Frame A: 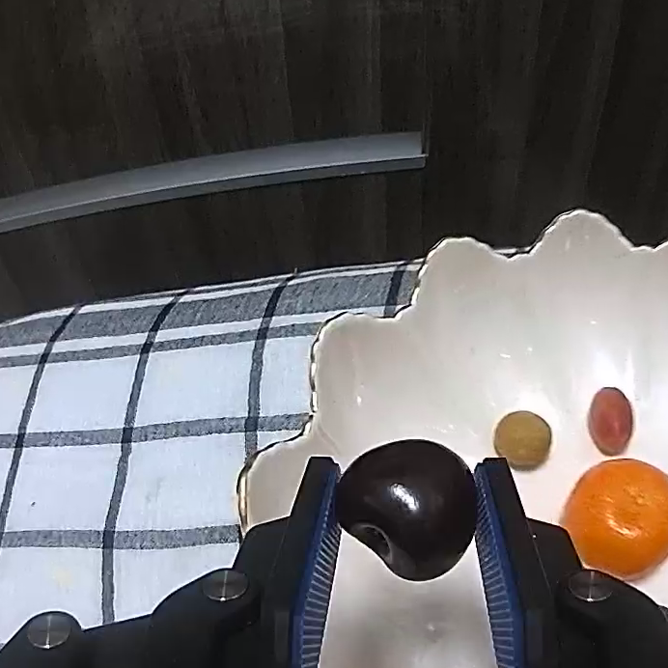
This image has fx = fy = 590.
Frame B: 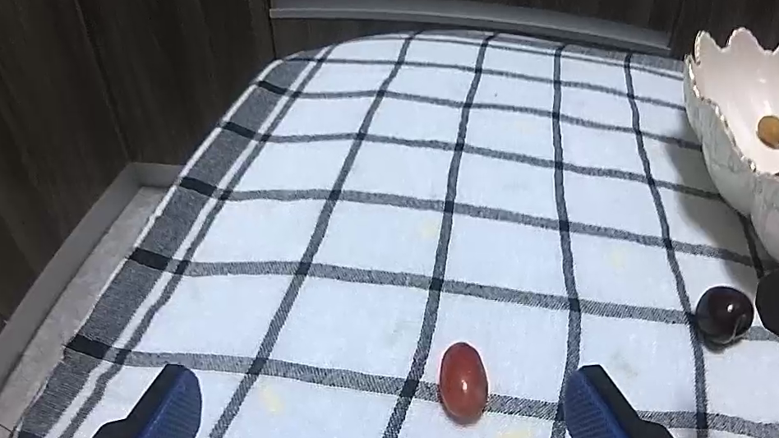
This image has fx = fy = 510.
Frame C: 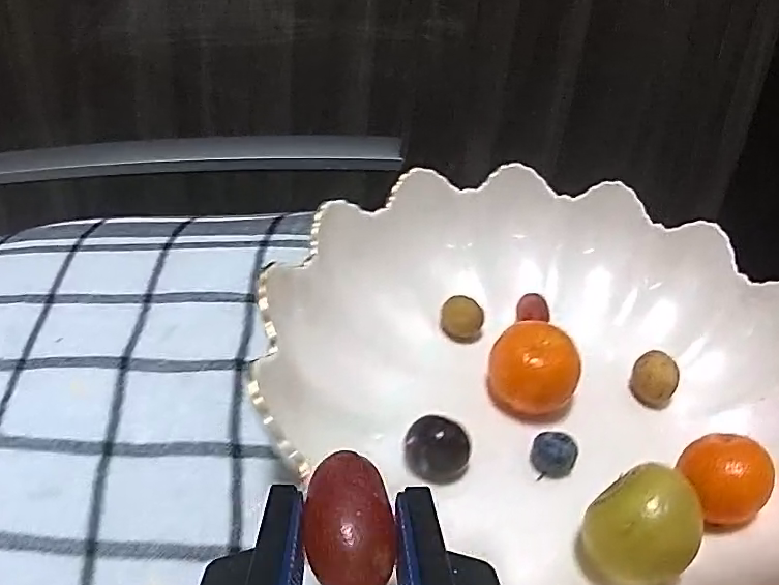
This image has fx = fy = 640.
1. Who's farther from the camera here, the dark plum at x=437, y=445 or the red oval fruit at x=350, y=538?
dark plum
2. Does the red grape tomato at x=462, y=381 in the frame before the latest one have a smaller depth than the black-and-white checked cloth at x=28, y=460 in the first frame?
yes
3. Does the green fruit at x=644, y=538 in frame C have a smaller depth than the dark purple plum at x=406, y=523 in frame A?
no
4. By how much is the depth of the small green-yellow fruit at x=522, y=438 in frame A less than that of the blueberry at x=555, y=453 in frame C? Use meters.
0.037
